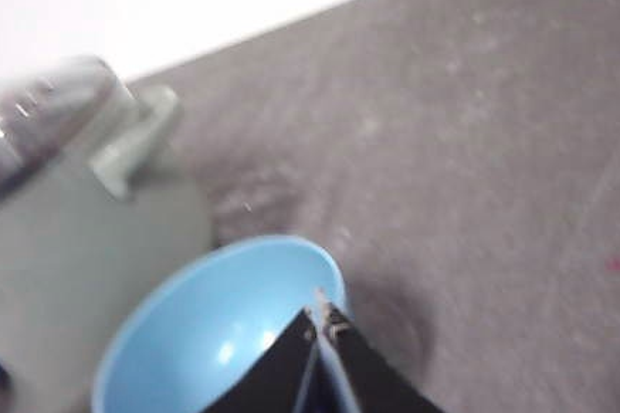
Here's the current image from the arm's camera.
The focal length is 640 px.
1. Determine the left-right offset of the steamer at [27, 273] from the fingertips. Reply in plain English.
The lateral shift required before the jaws line up with the steamer at [27, 273] is 135 millimeters to the left.
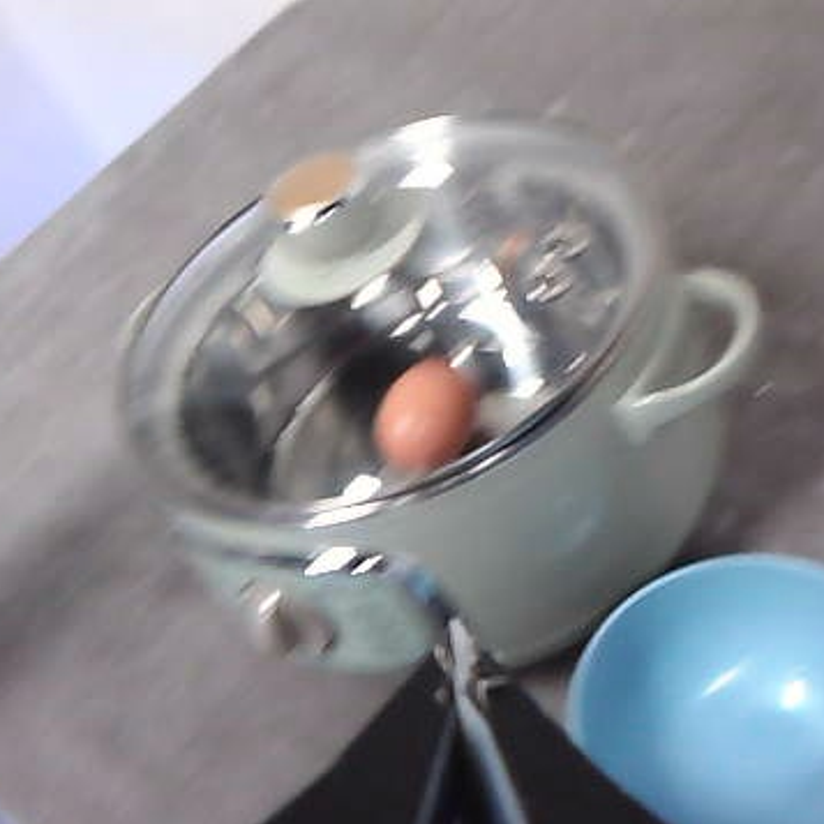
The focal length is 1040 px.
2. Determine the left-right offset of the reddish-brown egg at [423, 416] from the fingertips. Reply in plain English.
The lateral shift required before the jaws line up with the reddish-brown egg at [423, 416] is 16 millimeters to the left.
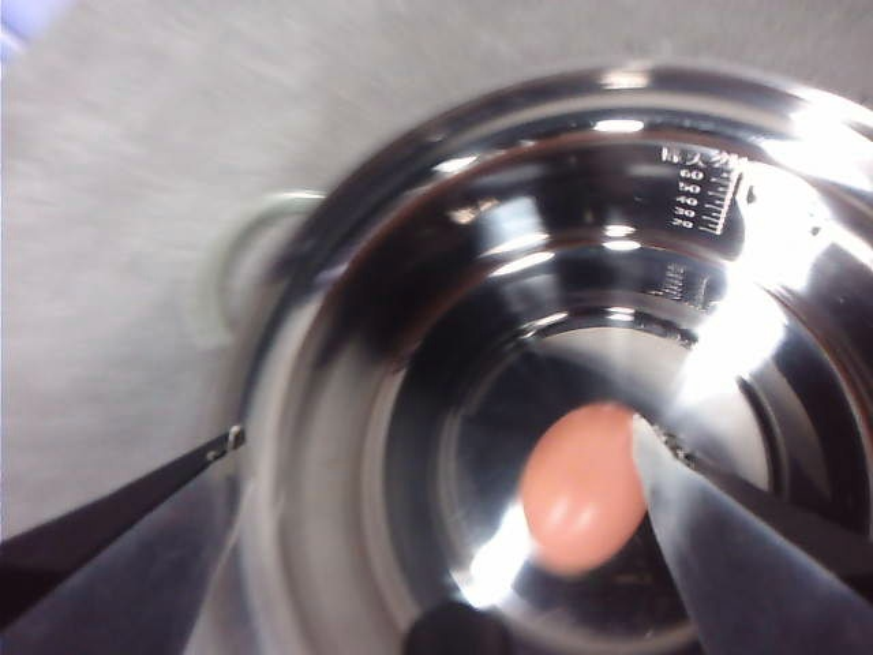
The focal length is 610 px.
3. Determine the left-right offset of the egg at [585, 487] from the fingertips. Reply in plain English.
The lateral shift required before the jaws line up with the egg at [585, 487] is 45 millimeters to the right.
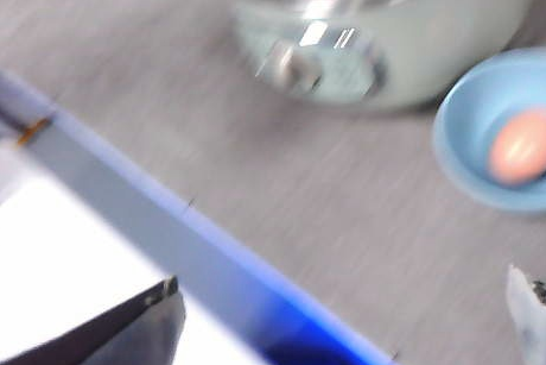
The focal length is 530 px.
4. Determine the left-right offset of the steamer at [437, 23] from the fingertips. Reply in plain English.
The lateral shift required before the jaws line up with the steamer at [437, 23] is 58 millimeters to the right.
